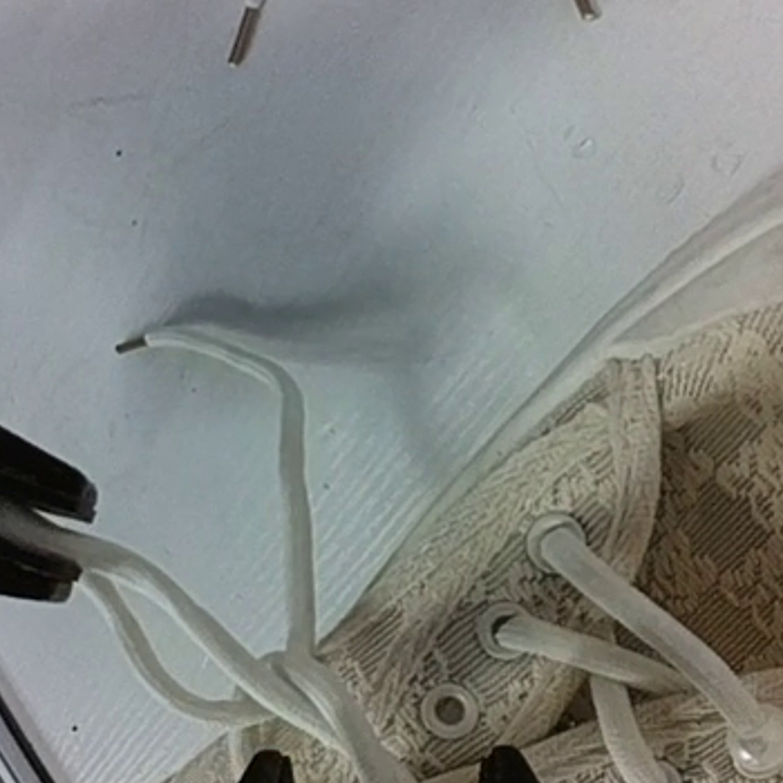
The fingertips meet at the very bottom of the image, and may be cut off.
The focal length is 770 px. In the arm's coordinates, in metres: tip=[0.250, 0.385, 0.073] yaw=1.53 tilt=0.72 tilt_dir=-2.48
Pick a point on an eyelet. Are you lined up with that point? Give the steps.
Eyelet: at (446, 710)
Where the gripper would land if lowered vertically: (466, 729)
Error right in the picture ~ -0.004 m
Error up in the picture ~ 0.003 m
Picture right, in the arm's axes = (cos(yaw), sin(yaw)) = (cos(1.53), sin(1.53)) = (0.041, 0.999)
Picture up, in the arm's axes = (-sin(yaw), cos(yaw)) = (-0.999, 0.041)
Move = error right * picture right + error up * picture up = -0.004 * (0.041, 0.999) + 0.003 * (-0.999, 0.041) = (-0.003, -0.004) m
Goal = tip + move = (0.250, 0.385) + (-0.003, -0.004) = (0.247, 0.381) m
Length of the move = sqrt((-0.003)**2 + (-0.004)**2) = 0.005 m
Lined up (within 0.02 m)? 0.005 < 0.02, so yes
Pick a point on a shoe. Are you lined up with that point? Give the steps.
Shoe: at (770, 538)
Where the gripper would land if lowered vertically: (466, 729)
Error right in the picture ~ 0.043 m
Error up in the picture ~ 0.029 m
Picture right, in the arm's axes = (cos(yaw), sin(yaw)) = (cos(1.53), sin(1.53)) = (0.041, 0.999)
Picture up, in the arm's axes = (-sin(yaw), cos(yaw)) = (-0.999, 0.041)
Move = error right * picture right + error up * picture up = 0.043 * (0.041, 0.999) + 0.029 * (-0.999, 0.041) = (-0.027, 0.044) m
Goal = tip + move = (0.250, 0.385) + (-0.027, 0.044) = (0.223, 0.429) m
Length of the move = sqrt((-0.027)**2 + 0.044**2) = 0.052 m
Lined up (within 0.02 m)? 0.052 >= 0.02, so no
